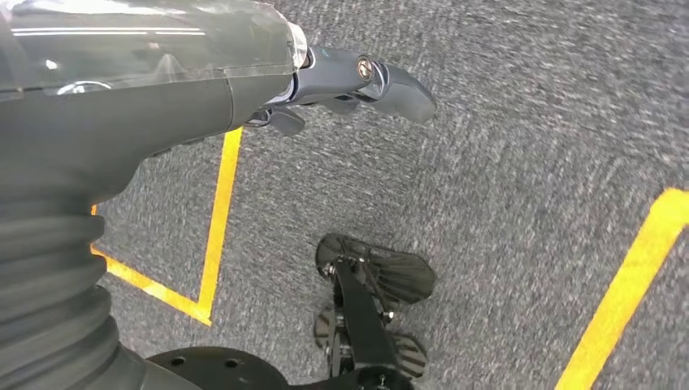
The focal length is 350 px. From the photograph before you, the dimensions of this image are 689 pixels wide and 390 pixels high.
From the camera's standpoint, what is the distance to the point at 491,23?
277mm

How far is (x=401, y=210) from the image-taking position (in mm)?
344

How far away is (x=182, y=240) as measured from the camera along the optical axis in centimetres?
47.1

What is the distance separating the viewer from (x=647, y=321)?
0.946 feet

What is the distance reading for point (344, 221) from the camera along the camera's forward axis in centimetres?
37.1

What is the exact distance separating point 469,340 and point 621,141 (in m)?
0.222

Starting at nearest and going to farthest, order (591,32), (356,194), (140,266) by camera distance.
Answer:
(591,32) → (356,194) → (140,266)

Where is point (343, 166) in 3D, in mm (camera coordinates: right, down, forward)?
(-1, -32, 355)

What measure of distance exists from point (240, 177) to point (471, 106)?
0.847 feet

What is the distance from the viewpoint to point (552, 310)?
1.032 ft

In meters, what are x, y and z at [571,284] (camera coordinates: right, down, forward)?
(0.197, 0.076, 0.303)

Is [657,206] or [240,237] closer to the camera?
[657,206]

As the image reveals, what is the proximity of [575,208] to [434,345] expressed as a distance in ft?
0.632

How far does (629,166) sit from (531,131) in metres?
0.075

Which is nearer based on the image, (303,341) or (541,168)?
(541,168)

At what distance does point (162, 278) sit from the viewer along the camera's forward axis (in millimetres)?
507

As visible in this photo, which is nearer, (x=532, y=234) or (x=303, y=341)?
(x=532, y=234)

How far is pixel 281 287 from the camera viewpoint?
0.425 metres

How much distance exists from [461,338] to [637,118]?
0.799ft

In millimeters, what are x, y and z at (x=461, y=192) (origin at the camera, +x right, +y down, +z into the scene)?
(106, -5, 319)

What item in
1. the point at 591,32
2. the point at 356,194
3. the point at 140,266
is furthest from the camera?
the point at 140,266

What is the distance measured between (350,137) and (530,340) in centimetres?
25.8

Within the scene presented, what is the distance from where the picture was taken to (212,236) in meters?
0.449
